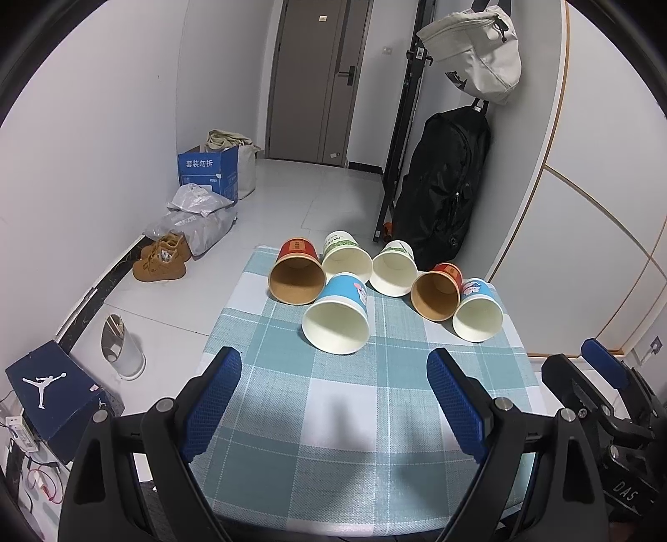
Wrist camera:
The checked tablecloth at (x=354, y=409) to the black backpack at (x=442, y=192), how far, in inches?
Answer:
20.4
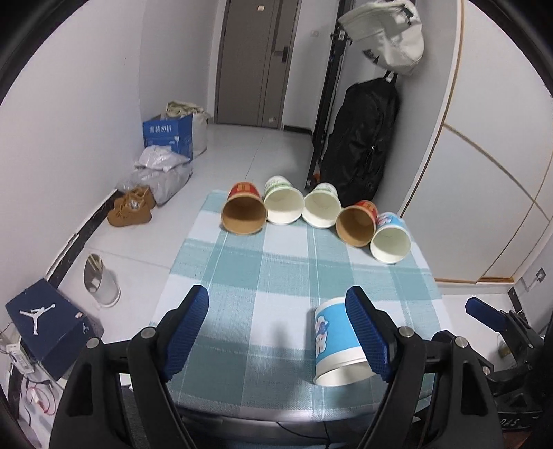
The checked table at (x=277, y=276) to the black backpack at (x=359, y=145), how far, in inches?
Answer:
18.7
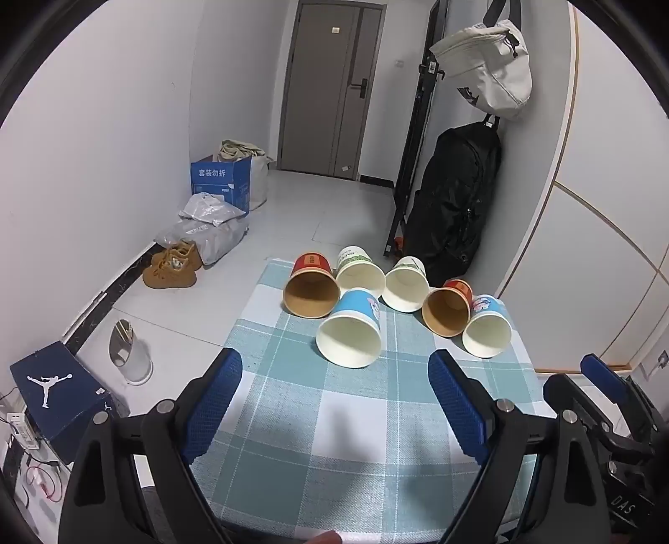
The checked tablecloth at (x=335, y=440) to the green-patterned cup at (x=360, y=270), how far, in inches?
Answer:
8.8
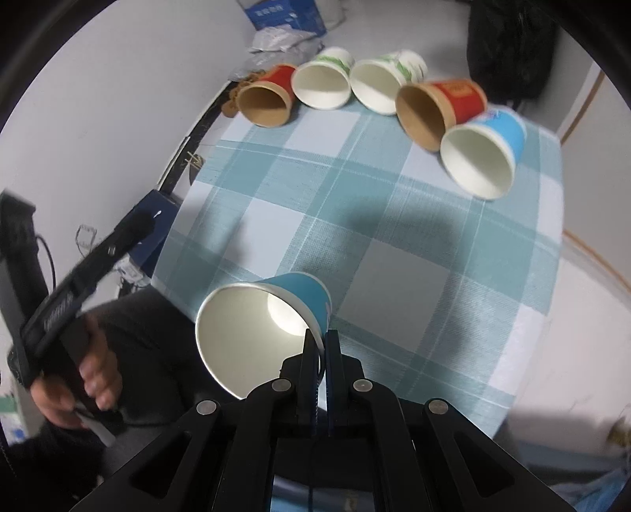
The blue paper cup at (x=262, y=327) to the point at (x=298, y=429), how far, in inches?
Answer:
4.0
